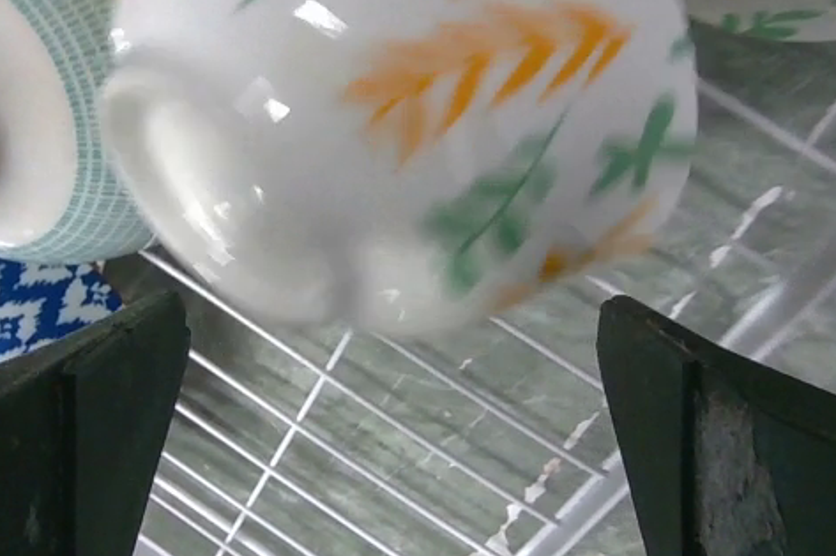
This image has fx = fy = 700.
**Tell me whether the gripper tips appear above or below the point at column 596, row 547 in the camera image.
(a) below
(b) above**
(b)

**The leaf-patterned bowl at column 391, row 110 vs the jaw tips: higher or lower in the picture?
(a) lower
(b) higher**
(b)

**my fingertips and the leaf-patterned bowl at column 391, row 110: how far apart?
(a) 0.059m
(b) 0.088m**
(a)

